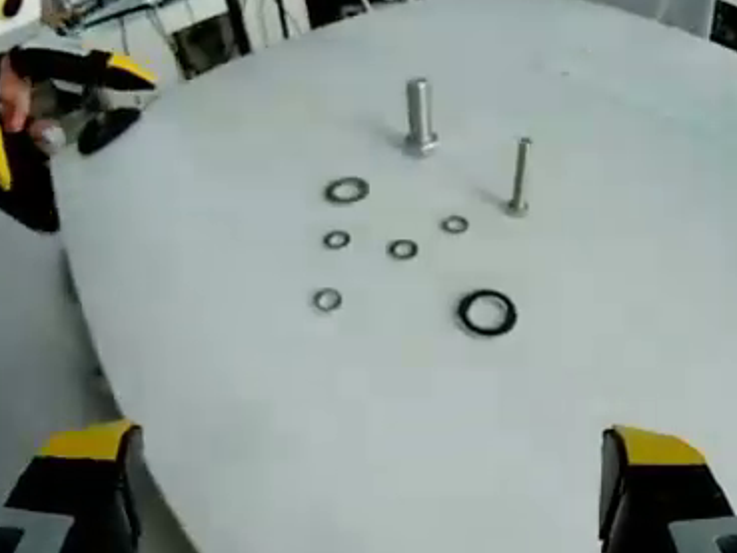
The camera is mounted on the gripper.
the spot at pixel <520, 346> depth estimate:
227 millimeters
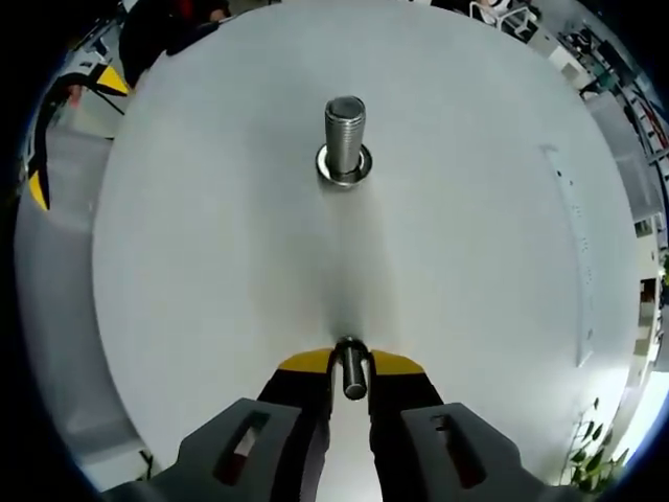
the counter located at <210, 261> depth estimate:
138 millimeters
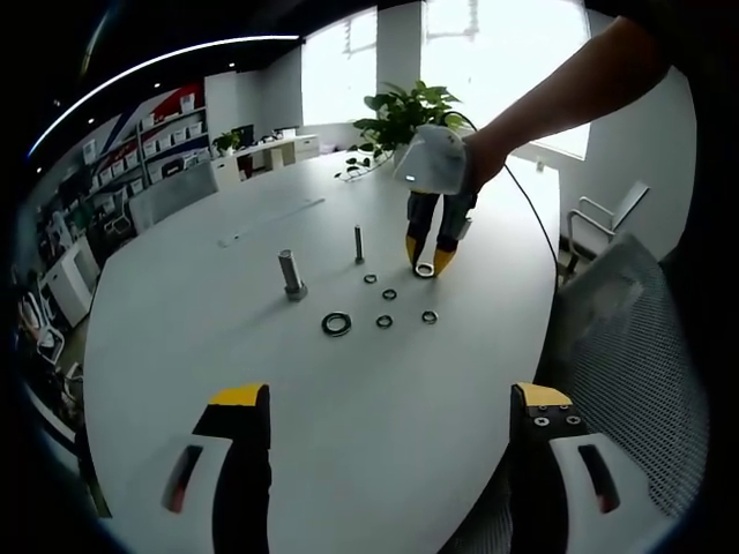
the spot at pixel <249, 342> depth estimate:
256 millimeters
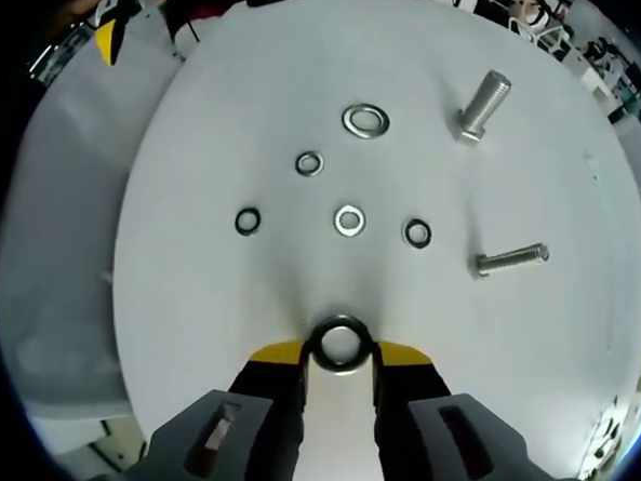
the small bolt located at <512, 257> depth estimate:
88 millimeters
